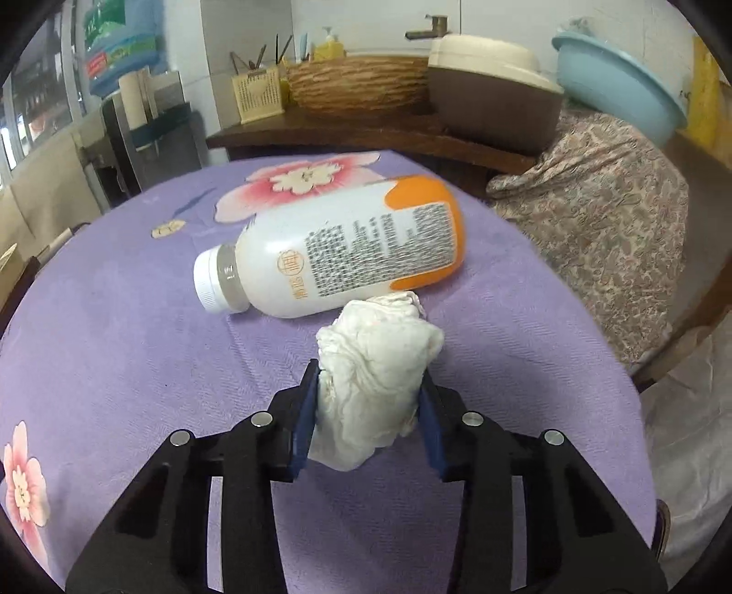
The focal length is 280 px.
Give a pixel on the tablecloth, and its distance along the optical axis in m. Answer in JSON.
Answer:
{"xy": [137, 347], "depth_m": 0.141}

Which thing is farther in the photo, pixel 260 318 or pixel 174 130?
pixel 174 130

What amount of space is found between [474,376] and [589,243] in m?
0.471

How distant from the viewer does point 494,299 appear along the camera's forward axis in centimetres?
14.9

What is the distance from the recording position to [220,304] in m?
0.134

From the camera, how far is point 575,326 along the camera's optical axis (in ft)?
0.430

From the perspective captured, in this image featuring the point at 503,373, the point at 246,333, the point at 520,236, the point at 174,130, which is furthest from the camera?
the point at 174,130

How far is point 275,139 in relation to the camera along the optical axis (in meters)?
0.536

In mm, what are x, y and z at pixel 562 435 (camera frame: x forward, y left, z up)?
(61, -59, -42)

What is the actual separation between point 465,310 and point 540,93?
0.385 metres

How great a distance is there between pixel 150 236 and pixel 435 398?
0.287 metres

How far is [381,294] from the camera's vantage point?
135 millimetres

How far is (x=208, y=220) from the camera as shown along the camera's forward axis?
0.218 metres

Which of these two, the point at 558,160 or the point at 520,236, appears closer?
the point at 520,236

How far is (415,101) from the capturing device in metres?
0.478

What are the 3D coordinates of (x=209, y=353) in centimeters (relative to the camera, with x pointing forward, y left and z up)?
(14.0, 9.0, -3.3)

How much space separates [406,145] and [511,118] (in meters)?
0.189

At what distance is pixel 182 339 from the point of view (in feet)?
0.479
